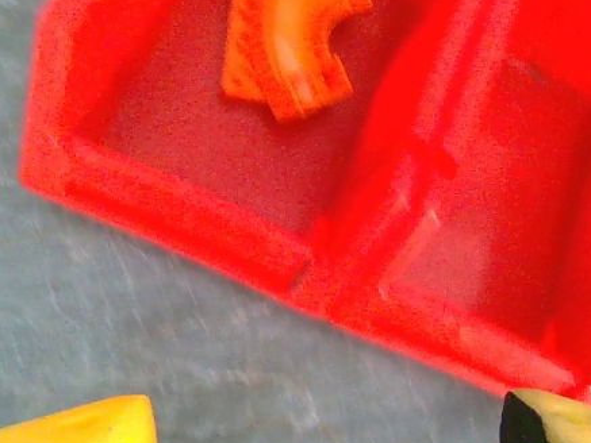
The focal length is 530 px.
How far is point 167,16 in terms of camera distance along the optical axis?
0.762 feet

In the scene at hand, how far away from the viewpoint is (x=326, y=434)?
226 mm

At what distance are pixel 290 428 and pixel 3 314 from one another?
0.400 ft

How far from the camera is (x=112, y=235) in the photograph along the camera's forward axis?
0.220 m

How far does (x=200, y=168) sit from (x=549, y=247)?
17.6 centimetres

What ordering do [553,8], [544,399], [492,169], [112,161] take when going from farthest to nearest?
[492,169] → [553,8] → [112,161] → [544,399]

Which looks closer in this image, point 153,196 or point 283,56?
point 153,196

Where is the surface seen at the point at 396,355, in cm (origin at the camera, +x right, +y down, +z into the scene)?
(4.6, 6.1, 23.9)

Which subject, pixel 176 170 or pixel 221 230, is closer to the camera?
pixel 221 230

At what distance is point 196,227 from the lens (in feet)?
0.627

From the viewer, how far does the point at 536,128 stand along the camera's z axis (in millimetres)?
274

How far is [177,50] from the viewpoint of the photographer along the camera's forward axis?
9.30 inches

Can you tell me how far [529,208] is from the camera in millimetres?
264

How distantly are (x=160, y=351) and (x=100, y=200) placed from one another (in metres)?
0.068

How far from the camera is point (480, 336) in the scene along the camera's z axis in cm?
20.3

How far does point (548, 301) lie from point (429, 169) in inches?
5.18

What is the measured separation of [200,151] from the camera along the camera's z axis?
231mm

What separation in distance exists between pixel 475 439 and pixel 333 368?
0.076 m

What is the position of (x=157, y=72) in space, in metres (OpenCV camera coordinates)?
(-0.059, -0.065, 0.232)

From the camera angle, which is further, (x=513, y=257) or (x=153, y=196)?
(x=513, y=257)

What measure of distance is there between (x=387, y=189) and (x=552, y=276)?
5.48 inches

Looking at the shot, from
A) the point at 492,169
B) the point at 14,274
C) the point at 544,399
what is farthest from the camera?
the point at 492,169

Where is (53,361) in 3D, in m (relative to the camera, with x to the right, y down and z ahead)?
(-0.093, 0.054, 0.207)
